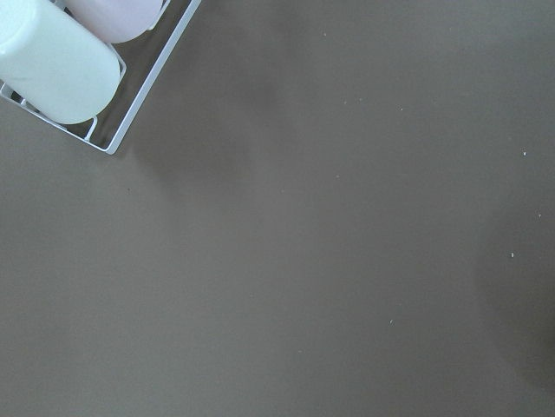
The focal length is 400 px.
Point (388, 52) has a depth from the camera of 40.2 cm.
Point (173, 370) has a depth from the camera of 38.0 cm.
The range from the camera to point (551, 333) is 37.0 cm.
Along the camera's viewing axis, point (465, 339) is 37.2 cm out.
The estimated depth of point (277, 124) from the camera is 39.9 cm.
The image puts point (447, 245) at a depth of 38.1 cm.
The depth of point (469, 269) is 37.8 cm.
